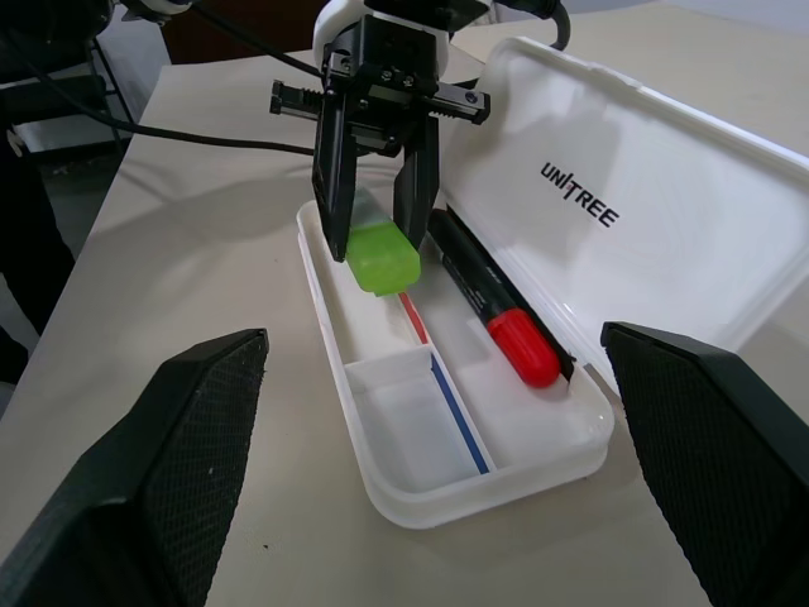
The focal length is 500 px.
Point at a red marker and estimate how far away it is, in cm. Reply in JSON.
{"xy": [532, 357], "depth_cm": 19.5}
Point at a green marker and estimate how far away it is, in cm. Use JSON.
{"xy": [383, 259], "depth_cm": 21.6}
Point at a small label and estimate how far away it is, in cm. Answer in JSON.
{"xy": [574, 192], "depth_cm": 21.3}
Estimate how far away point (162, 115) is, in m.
0.463
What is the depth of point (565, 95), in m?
0.224
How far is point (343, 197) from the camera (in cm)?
21.5
